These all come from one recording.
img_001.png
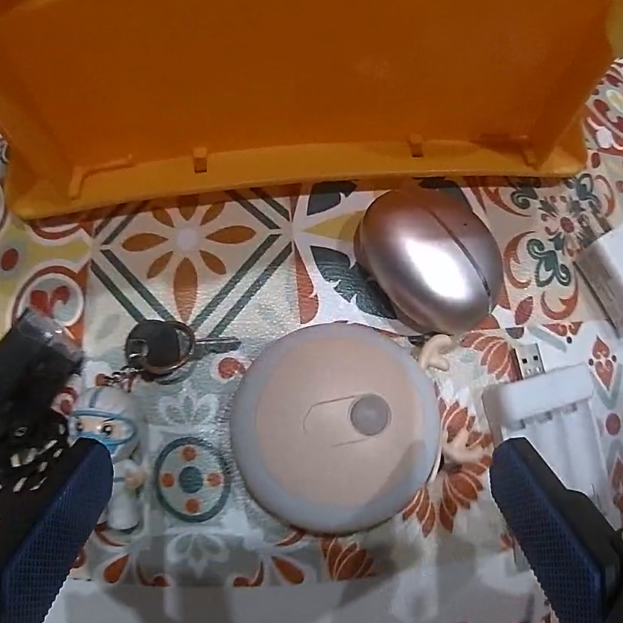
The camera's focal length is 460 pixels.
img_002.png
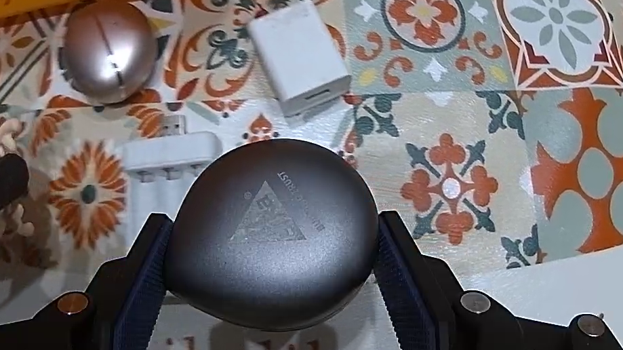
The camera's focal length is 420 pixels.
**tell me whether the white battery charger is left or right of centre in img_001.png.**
Right.

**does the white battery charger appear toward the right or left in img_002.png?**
Left.

